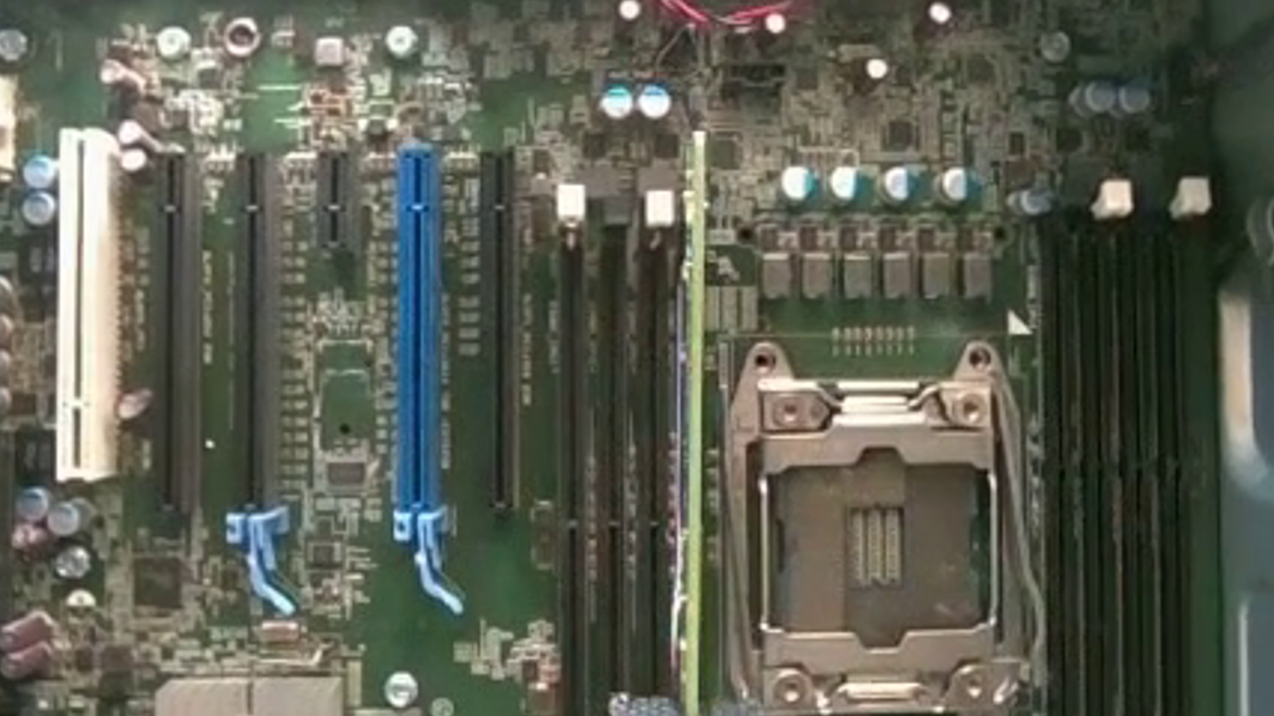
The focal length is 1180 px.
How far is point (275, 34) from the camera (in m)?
0.307
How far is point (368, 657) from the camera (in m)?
0.301
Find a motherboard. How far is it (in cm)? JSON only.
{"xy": [475, 368], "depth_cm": 30.4}
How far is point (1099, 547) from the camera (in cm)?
30.5
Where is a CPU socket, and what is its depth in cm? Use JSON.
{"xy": [875, 601], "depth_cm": 30.3}
